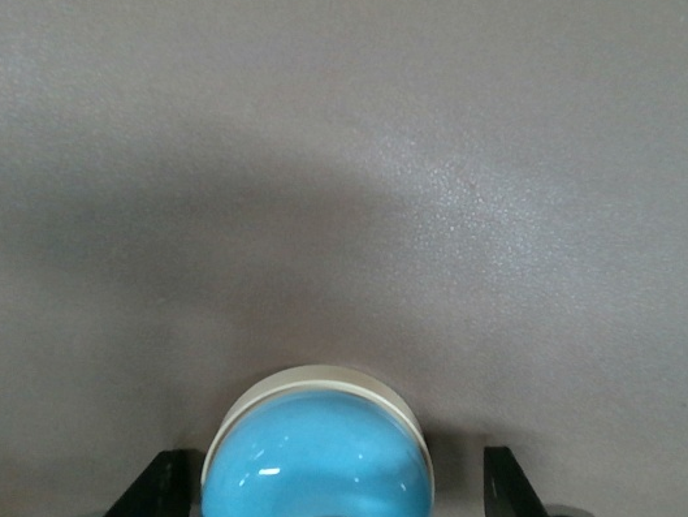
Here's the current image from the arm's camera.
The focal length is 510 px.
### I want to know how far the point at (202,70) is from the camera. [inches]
5.4 inches

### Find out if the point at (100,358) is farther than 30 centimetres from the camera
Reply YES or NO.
NO

